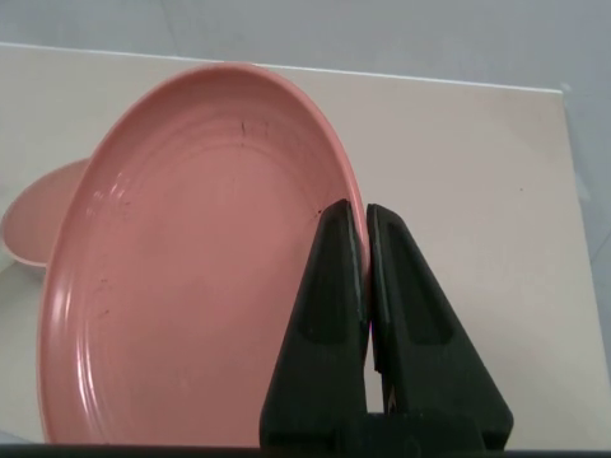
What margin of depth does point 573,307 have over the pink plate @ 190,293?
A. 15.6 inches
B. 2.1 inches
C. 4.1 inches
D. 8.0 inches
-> D. 8.0 inches
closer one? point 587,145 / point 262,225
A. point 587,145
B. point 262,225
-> B. point 262,225
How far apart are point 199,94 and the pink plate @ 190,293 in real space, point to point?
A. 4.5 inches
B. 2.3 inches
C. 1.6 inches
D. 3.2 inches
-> D. 3.2 inches
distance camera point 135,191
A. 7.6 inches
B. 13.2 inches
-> A. 7.6 inches
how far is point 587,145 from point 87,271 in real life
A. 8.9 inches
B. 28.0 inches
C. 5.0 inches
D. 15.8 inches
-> B. 28.0 inches
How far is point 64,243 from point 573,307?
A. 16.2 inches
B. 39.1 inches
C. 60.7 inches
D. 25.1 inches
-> A. 16.2 inches
